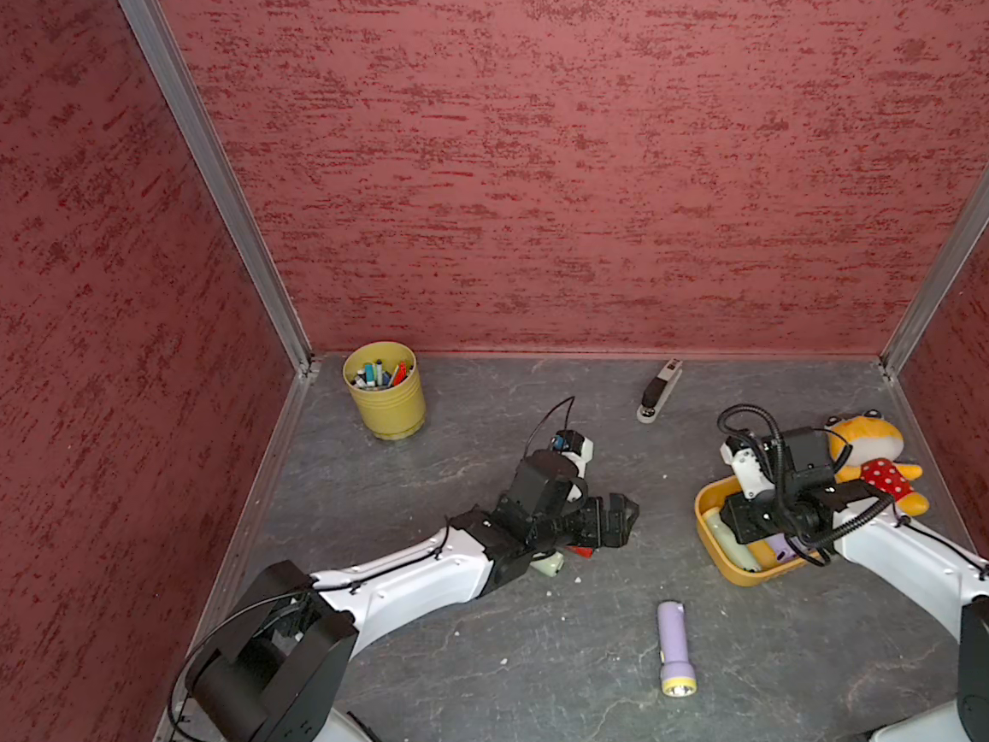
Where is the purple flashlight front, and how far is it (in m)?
(678, 676), 0.817 m
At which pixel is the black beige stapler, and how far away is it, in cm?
(657, 391), 112.1 cm
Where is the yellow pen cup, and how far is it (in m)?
(385, 379), 1.065 m
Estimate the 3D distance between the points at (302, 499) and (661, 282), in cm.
72.6
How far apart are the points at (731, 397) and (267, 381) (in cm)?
86.8
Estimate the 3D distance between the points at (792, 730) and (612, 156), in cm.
84.3
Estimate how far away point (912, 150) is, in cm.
93.5
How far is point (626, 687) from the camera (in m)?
0.841
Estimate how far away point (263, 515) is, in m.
1.032
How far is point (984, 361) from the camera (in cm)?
100.9
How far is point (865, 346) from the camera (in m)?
1.249
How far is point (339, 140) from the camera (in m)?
0.921
